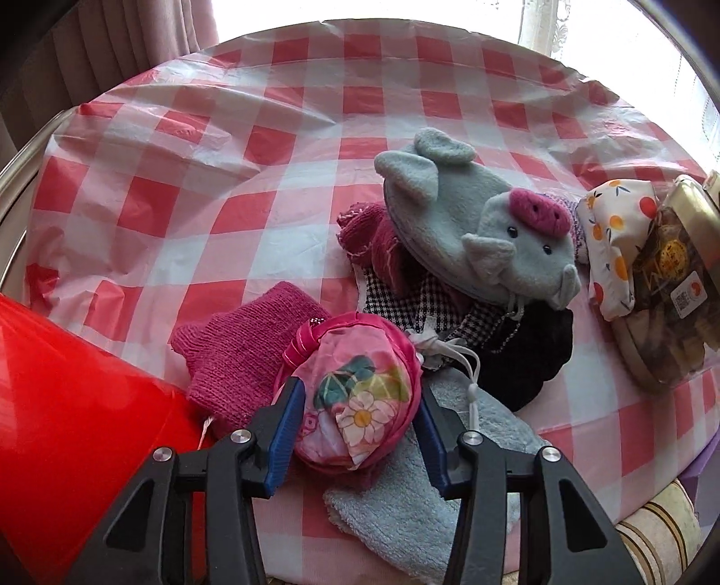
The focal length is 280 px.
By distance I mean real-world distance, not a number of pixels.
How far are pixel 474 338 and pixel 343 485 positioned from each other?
9.5 cm

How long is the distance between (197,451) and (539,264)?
0.158 meters

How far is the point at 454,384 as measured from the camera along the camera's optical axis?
128 millimetres

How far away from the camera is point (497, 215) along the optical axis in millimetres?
117

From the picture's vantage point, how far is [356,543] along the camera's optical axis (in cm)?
10.8

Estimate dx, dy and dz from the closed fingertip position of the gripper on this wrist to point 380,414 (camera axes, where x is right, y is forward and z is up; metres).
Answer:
(0.009, -0.038, -0.002)

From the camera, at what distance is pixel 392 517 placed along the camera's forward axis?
96 millimetres

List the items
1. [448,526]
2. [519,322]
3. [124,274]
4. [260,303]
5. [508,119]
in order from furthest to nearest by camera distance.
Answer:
1. [508,119]
2. [124,274]
3. [260,303]
4. [519,322]
5. [448,526]

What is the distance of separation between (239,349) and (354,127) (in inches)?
12.41

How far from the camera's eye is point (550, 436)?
12.7 centimetres

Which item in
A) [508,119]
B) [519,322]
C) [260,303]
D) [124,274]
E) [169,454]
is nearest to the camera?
[169,454]

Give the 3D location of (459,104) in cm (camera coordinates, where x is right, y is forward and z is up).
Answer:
(15.1, 29.9, 29.8)

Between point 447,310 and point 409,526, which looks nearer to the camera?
point 409,526

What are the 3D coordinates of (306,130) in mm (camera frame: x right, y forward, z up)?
(-61, 293, 226)

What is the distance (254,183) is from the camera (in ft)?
0.843

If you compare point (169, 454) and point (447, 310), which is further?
point (447, 310)

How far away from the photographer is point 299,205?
0.762ft

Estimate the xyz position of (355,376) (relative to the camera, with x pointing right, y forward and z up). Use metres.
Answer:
(0.000, 0.100, -0.024)

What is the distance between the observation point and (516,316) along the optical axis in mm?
117

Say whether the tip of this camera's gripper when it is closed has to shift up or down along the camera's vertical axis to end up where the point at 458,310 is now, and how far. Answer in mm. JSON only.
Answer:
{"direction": "up", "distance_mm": 35}

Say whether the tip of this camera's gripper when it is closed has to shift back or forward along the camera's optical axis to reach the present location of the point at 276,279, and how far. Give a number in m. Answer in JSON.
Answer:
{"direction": "forward", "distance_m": 0.061}

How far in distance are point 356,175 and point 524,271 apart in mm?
199

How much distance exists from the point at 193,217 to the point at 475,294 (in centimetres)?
25.9

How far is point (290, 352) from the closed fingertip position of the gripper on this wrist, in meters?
0.034

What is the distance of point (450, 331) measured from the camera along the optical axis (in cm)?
13.1
